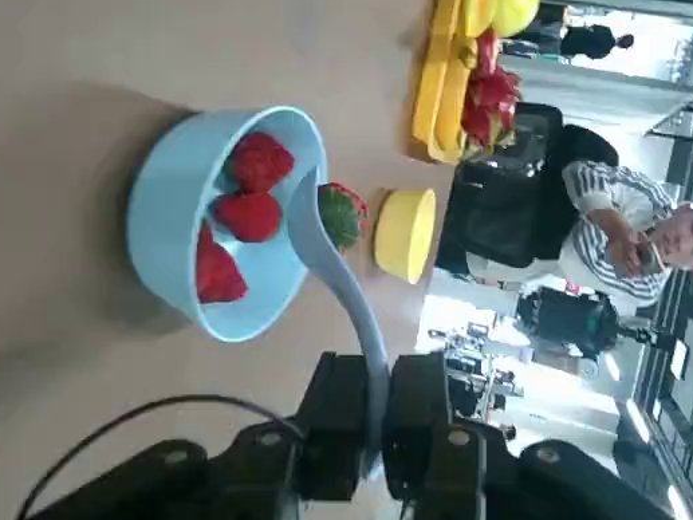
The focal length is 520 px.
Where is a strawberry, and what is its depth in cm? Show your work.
Position in the image: (252, 216)
Edge pixels: (247, 193), (247, 241)
Span in pixels = 241 - 193 = 48 px
Actual span ≈ 2.7 cm
Distance from the camera = focal length · actual span / span in pixels = 520 · 2.7 / 48 = 29.2 cm
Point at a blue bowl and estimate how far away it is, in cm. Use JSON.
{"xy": [180, 178], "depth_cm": 21.1}
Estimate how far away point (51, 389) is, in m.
0.21
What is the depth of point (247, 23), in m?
0.29
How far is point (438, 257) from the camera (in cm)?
182.8
